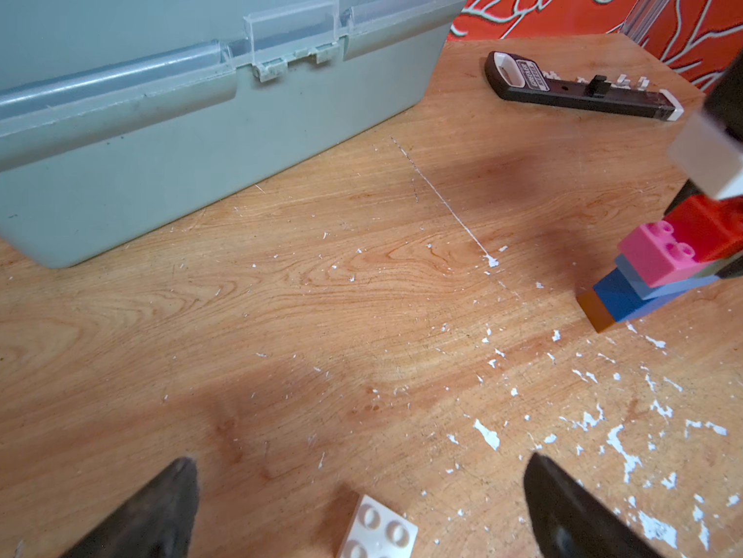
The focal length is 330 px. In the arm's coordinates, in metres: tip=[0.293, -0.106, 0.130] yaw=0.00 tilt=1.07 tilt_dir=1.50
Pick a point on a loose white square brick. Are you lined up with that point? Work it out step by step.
Loose white square brick: pixel (378, 543)
Going straight down, the gripper lands at: (333, 498)
Offset right in the picture ≈ 0.022 m
Offset up in the picture ≈ -0.019 m
Picture right, in the arm's axes = (cos(yaw), sin(yaw)) = (cos(0.00), sin(0.00)) = (1.000, 0.000)
Picture up, in the arm's axes = (-sin(yaw), cos(yaw)) = (0.000, 1.000)
Move = offset right × picture right + offset up × picture up = 0.022 × (1.000, 0.000) + (-0.019) × (0.000, 1.000) = (0.022, -0.019) m
New position = tip + move = (0.293, -0.106) + (0.022, -0.019) = (0.315, -0.125) m
Length of the move = √(0.022² + (-0.019)²) = 0.029 m
Lined up (within 0.02 m)? 0.029 ≥ 0.02, so no
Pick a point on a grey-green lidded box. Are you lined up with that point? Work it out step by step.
Grey-green lidded box: pixel (136, 128)
Going straight down, the gripper lands at: (333, 498)
Offset right in the picture ≈ -0.126 m
Offset up in the picture ≈ 0.169 m
Picture right, in the arm's axes = (cos(yaw), sin(yaw)) = (cos(0.00), sin(0.00)) = (1.000, 0.000)
Picture up, in the arm's axes = (-sin(yaw), cos(yaw)) = (0.000, 1.000)
Move = offset right × picture right + offset up × picture up = -0.126 × (1.000, 0.000) + 0.169 × (0.000, 1.000) = (-0.126, 0.169) m
New position = tip + move = (0.293, -0.106) + (-0.126, 0.169) = (0.167, 0.063) m
Length of the move = √((-0.126)² + 0.169²) = 0.211 m
Lined up (within 0.02 m)? 0.211 ≥ 0.02, so no
